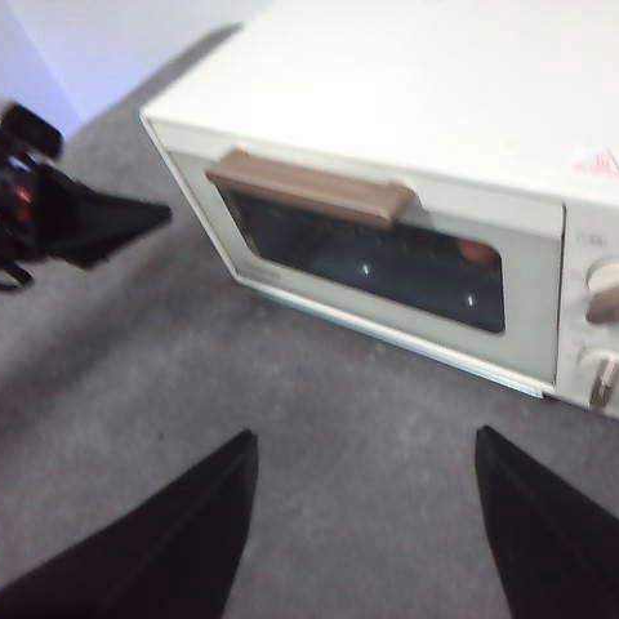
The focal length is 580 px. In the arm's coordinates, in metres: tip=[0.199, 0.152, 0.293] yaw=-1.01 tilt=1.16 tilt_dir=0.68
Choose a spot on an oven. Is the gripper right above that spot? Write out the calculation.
Oven: at (484, 89)
Spot straight below the gripper: below the picture
Gap right in the picture ≈ 0.052 m
Gap up in the picture ≈ 0.251 m
Picture right, in the arm's axes = (cos(yaw), sin(yaw)) = (cos(-1.01), sin(-1.01)) = (0.532, -0.847)
Picture up, in the arm's axes = (-sin(yaw), cos(yaw)) = (0.847, 0.532)
Move = gap right × picture right + gap up × picture up = 0.052 × (0.532, -0.847) + 0.251 × (0.847, 0.532) = (0.240, 0.089) m
Goal = tip + move = (0.199, 0.152) + (0.240, 0.089) = (0.439, 0.241) m
Distance to move = √(0.240² + 0.089²) = 0.256 m
Lined up (within 0.02 m)? 0.256 ≥ 0.02, so no
